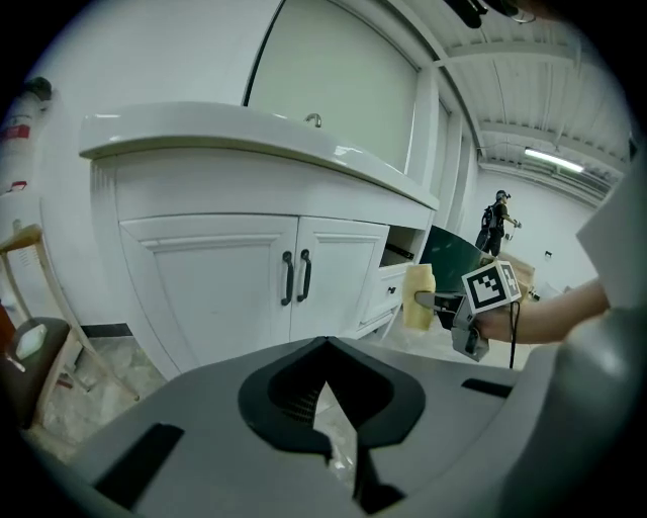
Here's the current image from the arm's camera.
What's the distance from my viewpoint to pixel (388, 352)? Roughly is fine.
About 8 centimetres.
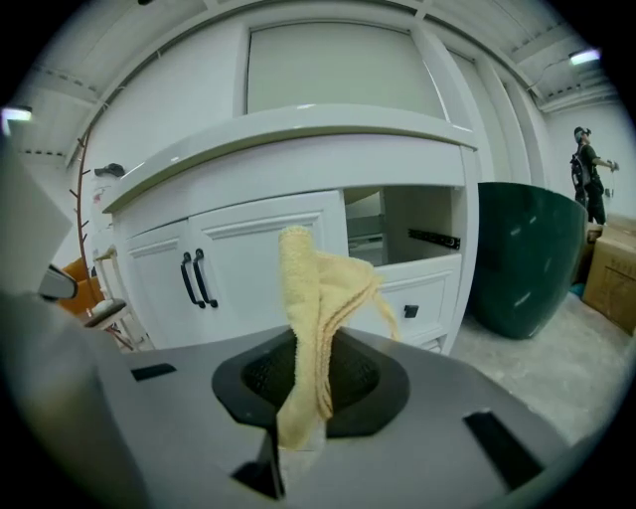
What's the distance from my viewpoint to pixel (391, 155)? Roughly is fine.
About 23 centimetres.
